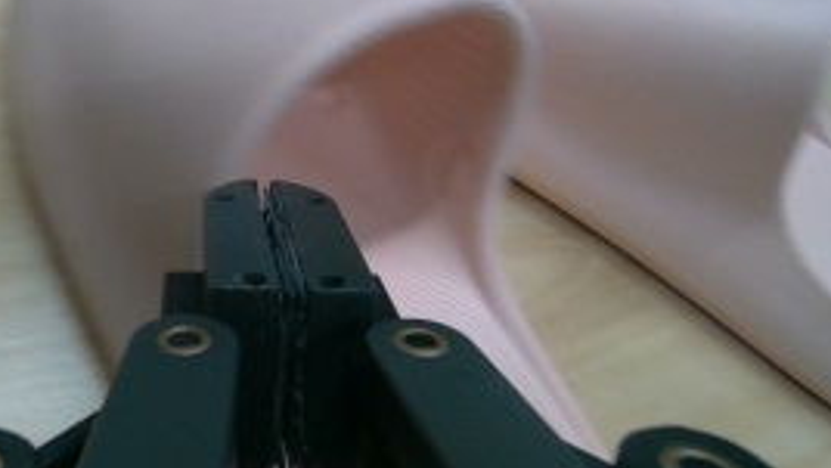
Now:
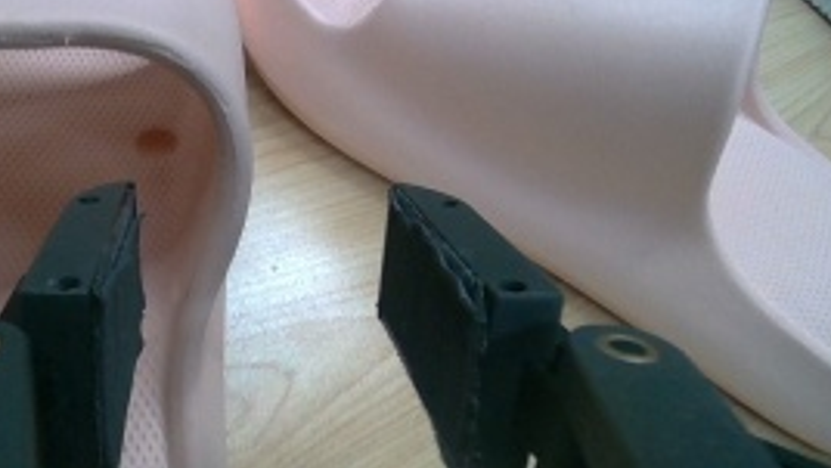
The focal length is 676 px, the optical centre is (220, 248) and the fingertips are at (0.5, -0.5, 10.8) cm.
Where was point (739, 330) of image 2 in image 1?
[800, 307]
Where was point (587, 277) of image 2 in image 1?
[665, 257]
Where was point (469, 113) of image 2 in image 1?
[575, 99]
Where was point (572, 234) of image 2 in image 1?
[654, 215]
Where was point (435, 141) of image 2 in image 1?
[550, 125]
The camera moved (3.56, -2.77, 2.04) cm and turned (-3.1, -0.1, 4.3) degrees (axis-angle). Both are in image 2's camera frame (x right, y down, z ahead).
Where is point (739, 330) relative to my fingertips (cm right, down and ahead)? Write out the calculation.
Match in image 1: (800, 307)
Lens distortion: small
Corrected for the turn = (800, 307) rotated by (3.1, 0.1, -4.3) degrees = (803, 227)
Disparity in y = 227 - 330 = -103 px
Pixels from centre = 227 - 248 = -21 px
Depth = (focal length · move down - pixels from centre · move ahead) / disparity = (676 · (-2.77) - (-21) · 2.04) / (-103) = (-1872.52 - (-42.84)) / (-103) = -1829.68 / (-103) = 17.8 cm
Right of the camera = (x - centre x) · depth / focal length = (739 - 220) · 17.8 / 676 = 13.7 cm
Down from the camera = (y - centre y) · depth / focal length = (330 - 248) · 17.8 / 676 = 2.2 cm
Offset = (right, down, depth) - fingertips = (13.7, 2.2, 17.8) - (0.5, -0.5, 10.8) = (13.2, 2.7, 7.0) cm
Would closing now pinch that exact spot? no
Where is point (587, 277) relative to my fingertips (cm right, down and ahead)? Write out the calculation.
Match in image 1: (665, 257)
Lens distortion: small
Corrected for the turn = (665, 257) rotated by (3.1, 0.1, -4.3) degrees = (666, 187)
Disparity in y = 187 - 277 = -90 px
Pixels from centre = 187 - 248 = -61 px
Depth = (focal length · move down - pixels from centre · move ahead) / disparity = (676 · (-2.77) - (-61) · 2.04) / (-90) = (-1872.52 - (-124.44)) / (-90) = -1748.08 / (-90) = 19.4 cm
Right of the camera = (x - centre x) · depth / focal length = (587 - 220) · 19.4 / 676 = 10.5 cm
Down from the camera = (y - centre y) · depth / focal length = (277 - 248) · 19.4 / 676 = 0.8 cm
Offset = (right, down, depth) - fingertips = (10.5, 0.8, 19.4) - (0.5, -0.5, 10.8) = (10.0, 1.3, 8.6) cm
Would closing now pinch that exact spot? no
